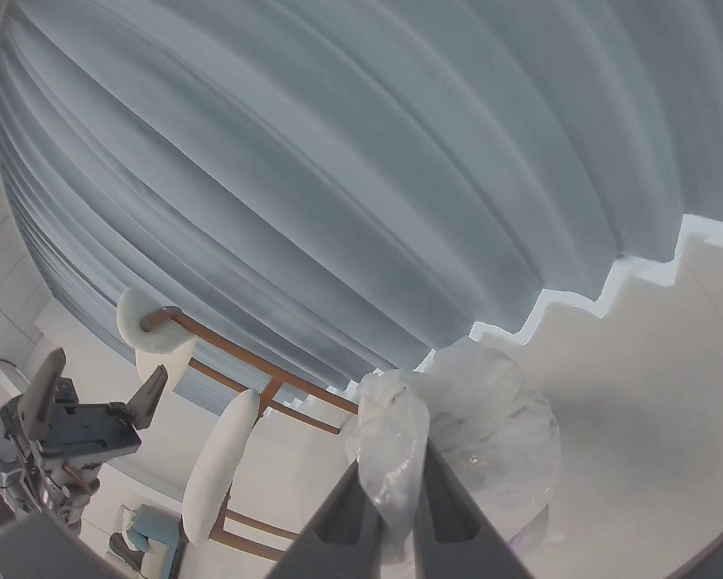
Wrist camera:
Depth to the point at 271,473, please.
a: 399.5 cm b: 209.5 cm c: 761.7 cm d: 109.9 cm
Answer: d: 109.9 cm
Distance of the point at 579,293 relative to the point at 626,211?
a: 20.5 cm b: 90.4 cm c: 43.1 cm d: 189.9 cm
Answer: a: 20.5 cm
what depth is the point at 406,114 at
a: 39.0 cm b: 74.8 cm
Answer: a: 39.0 cm
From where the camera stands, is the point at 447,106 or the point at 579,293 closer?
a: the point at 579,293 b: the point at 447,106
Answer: b: the point at 447,106
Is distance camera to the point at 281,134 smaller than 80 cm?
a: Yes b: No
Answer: a: Yes
